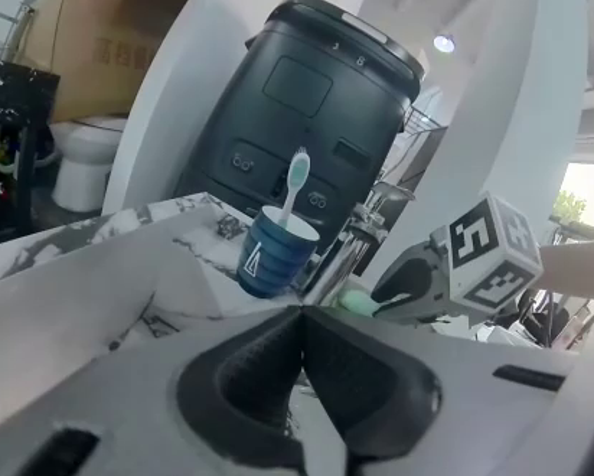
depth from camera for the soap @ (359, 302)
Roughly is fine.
12 in
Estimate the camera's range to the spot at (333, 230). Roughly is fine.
26 in
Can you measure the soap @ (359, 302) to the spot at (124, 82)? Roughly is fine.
39 in
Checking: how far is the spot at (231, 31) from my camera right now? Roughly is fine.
21 in
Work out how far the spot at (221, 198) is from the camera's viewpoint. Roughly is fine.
23 in
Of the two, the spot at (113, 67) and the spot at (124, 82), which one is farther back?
the spot at (124, 82)
